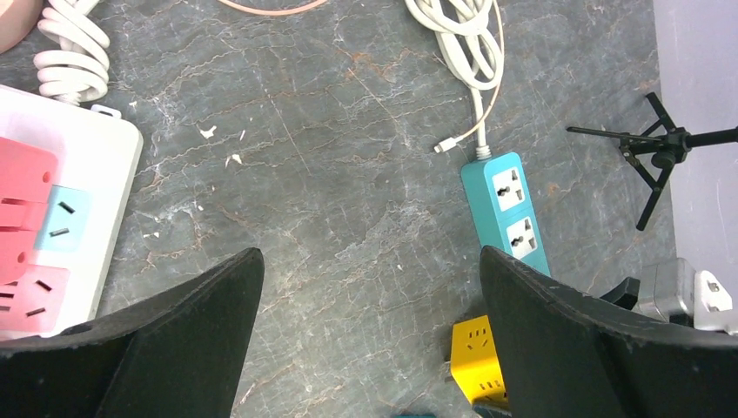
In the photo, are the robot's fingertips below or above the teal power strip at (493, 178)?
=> In the photo, the robot's fingertips are below the teal power strip at (493, 178).
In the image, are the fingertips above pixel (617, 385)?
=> Yes.
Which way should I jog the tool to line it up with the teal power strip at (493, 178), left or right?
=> My answer: right.
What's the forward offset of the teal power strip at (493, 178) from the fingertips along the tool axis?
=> I'd say 15.6 cm.
